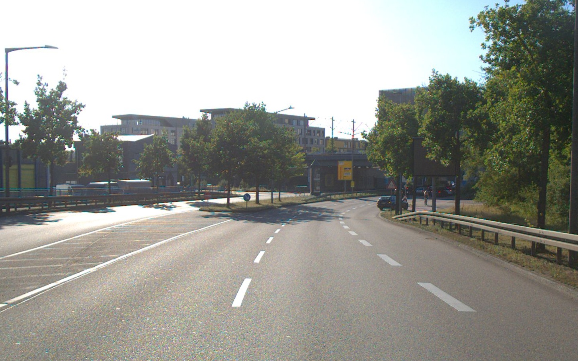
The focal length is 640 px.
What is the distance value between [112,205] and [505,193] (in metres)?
35.3

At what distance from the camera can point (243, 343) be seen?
6.79 metres

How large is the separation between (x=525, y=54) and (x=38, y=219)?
24.1 metres

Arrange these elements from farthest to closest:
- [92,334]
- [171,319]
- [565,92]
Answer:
[565,92]
[171,319]
[92,334]

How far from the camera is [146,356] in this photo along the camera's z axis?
246 inches

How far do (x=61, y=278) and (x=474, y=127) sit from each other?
19.7 m

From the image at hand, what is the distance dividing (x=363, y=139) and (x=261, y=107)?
52.1 feet

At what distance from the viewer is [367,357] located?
20.6 ft

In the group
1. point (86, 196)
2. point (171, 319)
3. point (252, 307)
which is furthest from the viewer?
point (86, 196)

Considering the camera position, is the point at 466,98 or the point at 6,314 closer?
the point at 6,314

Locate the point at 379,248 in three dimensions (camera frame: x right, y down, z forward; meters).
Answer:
(2.78, 1.98, 19.59)

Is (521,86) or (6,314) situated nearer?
(6,314)

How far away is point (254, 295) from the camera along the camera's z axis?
1004 centimetres

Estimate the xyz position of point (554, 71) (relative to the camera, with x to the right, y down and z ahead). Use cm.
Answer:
(635, -249, 1521)

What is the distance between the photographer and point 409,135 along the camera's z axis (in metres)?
39.3

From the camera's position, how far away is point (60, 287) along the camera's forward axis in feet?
35.0

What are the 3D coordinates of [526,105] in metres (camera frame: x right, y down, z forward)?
(5.69, -1.72, 15.25)

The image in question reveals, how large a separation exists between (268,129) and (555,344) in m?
57.0

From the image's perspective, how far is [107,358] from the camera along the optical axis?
6035 millimetres

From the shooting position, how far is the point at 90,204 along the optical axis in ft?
168

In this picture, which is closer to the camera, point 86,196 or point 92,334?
point 92,334

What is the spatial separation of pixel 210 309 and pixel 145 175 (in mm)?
59407

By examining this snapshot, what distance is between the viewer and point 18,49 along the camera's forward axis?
35234mm
